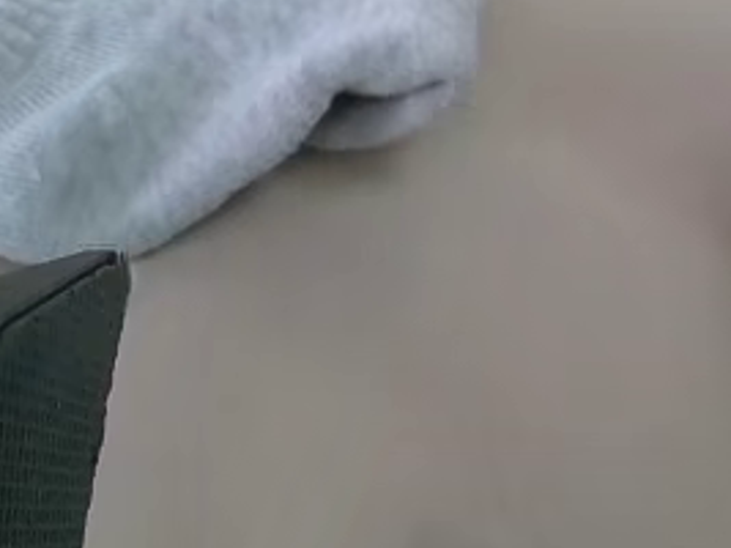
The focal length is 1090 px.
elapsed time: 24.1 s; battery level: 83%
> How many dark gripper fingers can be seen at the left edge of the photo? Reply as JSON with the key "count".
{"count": 1}
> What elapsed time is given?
The elapsed time given is 24.1 s.
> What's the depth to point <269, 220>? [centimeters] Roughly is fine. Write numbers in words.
Nineteen centimetres
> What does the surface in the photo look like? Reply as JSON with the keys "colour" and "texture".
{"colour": "beige-grey", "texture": "smooth"}
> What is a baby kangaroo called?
A joey
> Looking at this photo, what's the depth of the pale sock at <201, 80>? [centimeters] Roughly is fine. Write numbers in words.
Nineteen centimetres
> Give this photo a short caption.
Pale fabric beside a dark gripper finger
